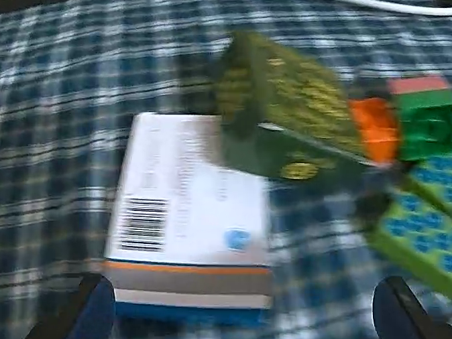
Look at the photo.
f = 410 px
Q: the green box at [282, 106] how wide
No need to be exact. Tell me briefly.
A: Approximately 7 cm.
